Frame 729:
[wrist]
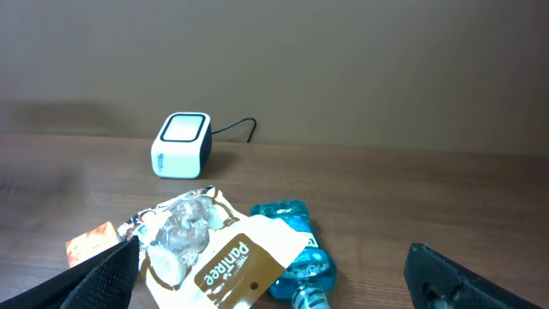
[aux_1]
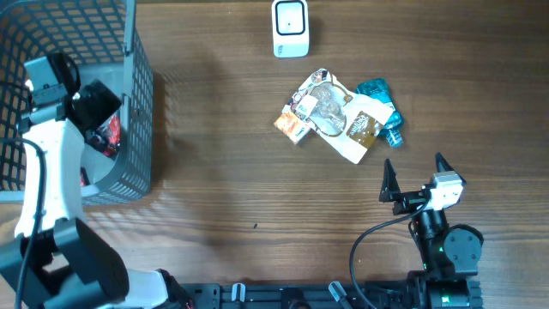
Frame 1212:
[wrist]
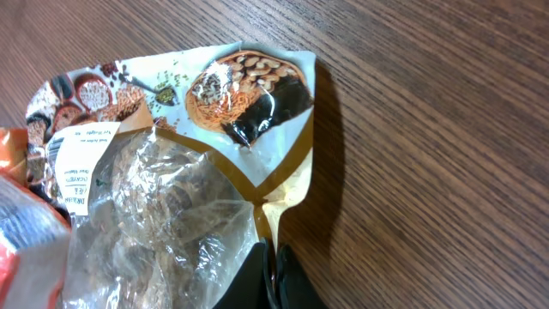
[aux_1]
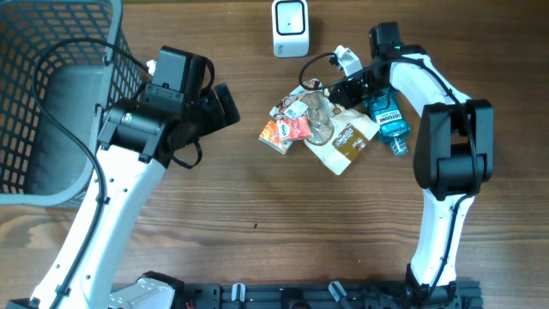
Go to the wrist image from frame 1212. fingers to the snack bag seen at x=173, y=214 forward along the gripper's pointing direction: 0.9 cm.
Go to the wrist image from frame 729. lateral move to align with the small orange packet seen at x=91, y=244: 19.9 cm left.
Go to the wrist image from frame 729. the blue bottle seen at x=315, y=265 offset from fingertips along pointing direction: 13.6 cm.
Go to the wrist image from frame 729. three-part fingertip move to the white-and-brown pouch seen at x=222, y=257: 5.2 cm left, 14.7 cm down and 14.5 cm forward.
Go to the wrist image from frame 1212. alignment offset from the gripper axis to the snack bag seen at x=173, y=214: 3.5 cm left and 1.0 cm up.
